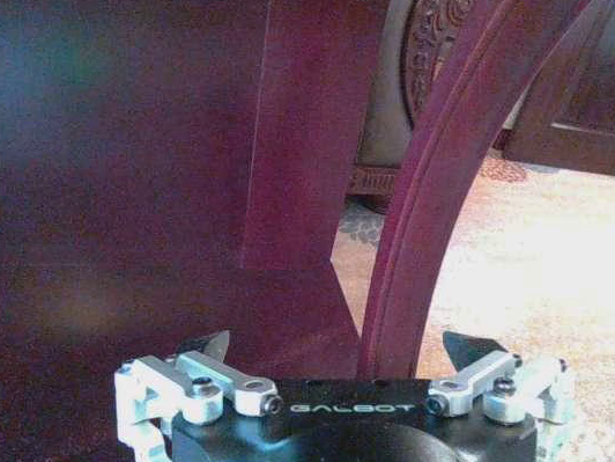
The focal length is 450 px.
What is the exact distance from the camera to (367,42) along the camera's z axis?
0.731m

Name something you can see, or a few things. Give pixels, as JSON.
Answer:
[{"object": "table leg", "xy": [436, 187]}]

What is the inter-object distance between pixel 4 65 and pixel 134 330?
0.424 meters

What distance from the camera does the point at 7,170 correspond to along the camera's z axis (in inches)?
27.69

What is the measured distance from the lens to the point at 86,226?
0.776 m

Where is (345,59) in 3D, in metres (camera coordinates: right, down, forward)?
(0.061, -0.278, 0.736)

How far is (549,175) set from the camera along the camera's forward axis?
178.4 cm

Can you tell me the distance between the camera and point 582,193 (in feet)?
5.506

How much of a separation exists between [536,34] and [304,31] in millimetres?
437

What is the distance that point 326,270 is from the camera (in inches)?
36.63

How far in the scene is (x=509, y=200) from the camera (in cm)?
152.6

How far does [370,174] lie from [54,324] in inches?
30.96

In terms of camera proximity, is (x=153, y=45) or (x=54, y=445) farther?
(x=153, y=45)

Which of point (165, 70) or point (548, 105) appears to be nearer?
point (165, 70)

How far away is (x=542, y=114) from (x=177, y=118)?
1567 millimetres

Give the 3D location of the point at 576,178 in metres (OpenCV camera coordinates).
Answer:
(1.084, -0.210, 1.797)

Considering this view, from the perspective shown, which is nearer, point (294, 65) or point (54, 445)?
point (54, 445)

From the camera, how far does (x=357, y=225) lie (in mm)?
1237
